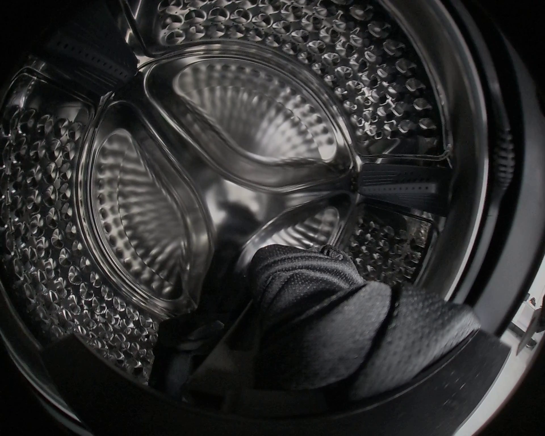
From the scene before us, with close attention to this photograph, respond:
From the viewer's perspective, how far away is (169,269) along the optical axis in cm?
20.4

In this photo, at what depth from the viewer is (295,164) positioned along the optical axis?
21.8cm

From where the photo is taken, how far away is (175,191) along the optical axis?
16.1 centimetres

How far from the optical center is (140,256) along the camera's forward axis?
0.18 metres

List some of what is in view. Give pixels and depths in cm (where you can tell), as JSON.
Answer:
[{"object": "black cloth", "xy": [341, 329]}, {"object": "steel drum", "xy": [187, 170], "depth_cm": 15.9}]

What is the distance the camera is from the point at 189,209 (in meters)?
0.17

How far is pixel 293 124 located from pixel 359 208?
8.62 inches

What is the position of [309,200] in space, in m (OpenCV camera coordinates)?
(0.061, -0.028, 0.238)

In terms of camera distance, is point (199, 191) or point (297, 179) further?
point (297, 179)

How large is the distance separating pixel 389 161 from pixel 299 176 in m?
0.16

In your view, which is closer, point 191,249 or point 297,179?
point 191,249

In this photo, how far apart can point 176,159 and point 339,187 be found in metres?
0.28

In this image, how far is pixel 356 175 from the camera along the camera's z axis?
275mm

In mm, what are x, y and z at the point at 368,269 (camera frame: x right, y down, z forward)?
(192, 104, 252)

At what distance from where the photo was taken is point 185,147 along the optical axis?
0.15 meters

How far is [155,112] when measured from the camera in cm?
13.1

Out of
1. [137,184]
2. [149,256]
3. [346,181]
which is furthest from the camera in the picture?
[346,181]

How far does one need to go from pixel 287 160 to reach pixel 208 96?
145 mm
